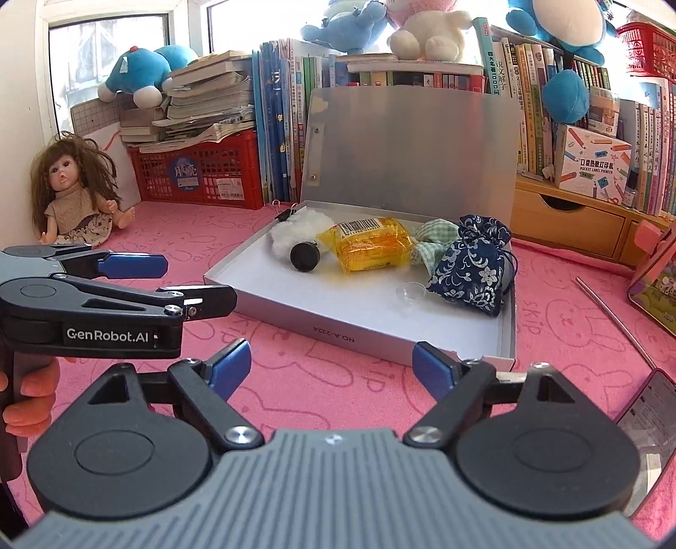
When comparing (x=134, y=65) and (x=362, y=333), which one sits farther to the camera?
(x=134, y=65)

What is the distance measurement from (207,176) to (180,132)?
10.5 cm

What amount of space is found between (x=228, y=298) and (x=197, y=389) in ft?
0.37

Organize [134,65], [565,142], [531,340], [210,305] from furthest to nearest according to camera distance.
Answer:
[134,65] → [565,142] → [531,340] → [210,305]

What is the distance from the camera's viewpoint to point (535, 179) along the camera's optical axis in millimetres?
391

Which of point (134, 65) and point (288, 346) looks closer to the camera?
point (288, 346)

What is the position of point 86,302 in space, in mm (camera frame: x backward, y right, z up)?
(-93, -96, -13)

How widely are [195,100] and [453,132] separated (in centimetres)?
45.0

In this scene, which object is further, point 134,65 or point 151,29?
point 151,29

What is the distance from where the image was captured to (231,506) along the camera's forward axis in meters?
0.04

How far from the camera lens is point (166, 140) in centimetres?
53.5

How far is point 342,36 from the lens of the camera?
16.14 inches

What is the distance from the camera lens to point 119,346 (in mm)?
96

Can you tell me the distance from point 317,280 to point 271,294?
0.175 ft

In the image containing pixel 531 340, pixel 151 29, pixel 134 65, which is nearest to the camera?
pixel 531 340

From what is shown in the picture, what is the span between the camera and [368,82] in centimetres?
42.2

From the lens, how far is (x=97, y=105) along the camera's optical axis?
0.49 m

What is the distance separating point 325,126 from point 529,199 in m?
0.32

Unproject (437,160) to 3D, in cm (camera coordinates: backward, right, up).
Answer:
(-40.5, 14.3, 15.3)

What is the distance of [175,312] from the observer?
0.375 ft

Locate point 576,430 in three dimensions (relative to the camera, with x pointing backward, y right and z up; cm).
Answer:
(-4.6, 5.1, -3.4)

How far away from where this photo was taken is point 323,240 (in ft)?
1.18

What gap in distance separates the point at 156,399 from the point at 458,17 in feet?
1.84
